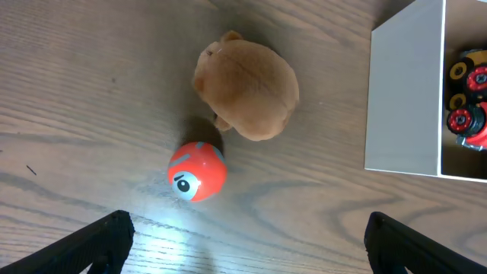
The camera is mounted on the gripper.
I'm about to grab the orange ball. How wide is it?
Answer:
roughly 0.053 meters
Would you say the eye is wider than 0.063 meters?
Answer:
No.
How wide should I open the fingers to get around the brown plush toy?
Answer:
Just about 0.101 meters.
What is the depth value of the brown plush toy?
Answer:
Roughly 0.216 meters.
